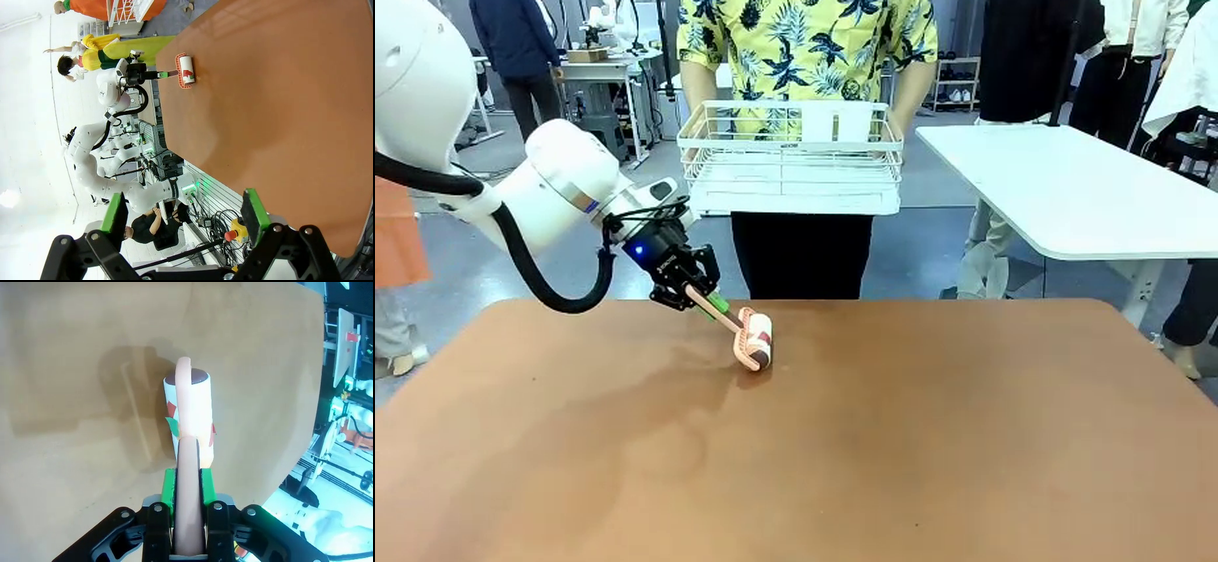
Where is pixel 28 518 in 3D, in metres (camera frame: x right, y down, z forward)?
(-0.146, 0.086, 0.144)

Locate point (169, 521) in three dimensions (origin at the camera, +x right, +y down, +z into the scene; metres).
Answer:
(-0.008, 0.050, 0.103)

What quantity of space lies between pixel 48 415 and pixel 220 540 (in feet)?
0.479

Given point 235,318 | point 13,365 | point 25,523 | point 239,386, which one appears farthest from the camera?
point 239,386

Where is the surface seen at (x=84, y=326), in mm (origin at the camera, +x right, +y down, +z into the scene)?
(-78, -75, 136)

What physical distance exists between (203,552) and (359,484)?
400.0cm

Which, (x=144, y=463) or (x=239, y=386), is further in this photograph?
(x=239, y=386)

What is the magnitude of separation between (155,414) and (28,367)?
0.416 ft

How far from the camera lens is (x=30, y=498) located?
0.143m

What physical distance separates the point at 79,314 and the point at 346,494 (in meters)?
4.013

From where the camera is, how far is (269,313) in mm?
296

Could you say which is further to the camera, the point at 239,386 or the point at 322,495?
the point at 322,495

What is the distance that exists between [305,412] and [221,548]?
62.3 centimetres

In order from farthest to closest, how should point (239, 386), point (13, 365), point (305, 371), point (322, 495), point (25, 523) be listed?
1. point (322, 495)
2. point (305, 371)
3. point (239, 386)
4. point (25, 523)
5. point (13, 365)

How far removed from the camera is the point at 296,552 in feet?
0.232

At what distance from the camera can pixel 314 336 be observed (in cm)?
49.0

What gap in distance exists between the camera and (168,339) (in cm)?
19.1

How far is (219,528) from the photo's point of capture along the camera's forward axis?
8.9 centimetres

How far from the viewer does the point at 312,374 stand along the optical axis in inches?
21.24

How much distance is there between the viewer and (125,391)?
17.9 cm

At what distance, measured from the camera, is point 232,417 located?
303mm

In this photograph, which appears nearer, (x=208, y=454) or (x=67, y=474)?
(x=67, y=474)

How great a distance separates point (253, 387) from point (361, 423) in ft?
5.220
